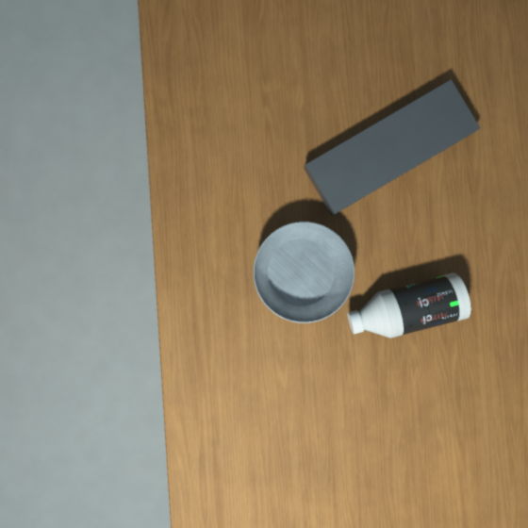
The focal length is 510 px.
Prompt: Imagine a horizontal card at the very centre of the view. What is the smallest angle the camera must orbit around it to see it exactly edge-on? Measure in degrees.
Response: 89°

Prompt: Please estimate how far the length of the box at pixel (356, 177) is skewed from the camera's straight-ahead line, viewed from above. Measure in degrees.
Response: 59°

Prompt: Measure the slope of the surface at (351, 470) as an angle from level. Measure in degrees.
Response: 0°

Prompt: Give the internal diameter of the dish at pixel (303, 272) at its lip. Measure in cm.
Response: 13.2 centimeters

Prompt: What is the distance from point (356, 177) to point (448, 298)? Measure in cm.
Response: 20.2 centimeters

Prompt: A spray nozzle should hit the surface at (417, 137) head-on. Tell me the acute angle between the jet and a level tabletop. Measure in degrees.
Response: 90°

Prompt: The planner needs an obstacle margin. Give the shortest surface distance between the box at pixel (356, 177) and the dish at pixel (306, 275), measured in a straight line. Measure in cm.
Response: 2.7 centimeters

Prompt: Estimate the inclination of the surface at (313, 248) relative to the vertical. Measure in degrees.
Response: 89°

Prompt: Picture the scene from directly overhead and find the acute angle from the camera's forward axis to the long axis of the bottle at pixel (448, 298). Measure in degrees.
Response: 75°

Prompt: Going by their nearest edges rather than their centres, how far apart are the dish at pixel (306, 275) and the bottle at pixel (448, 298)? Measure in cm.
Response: 1.7 centimeters

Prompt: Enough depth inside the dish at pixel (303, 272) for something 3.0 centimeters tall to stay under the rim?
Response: Yes

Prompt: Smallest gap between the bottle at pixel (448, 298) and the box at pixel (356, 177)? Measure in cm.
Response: 12.3 centimeters

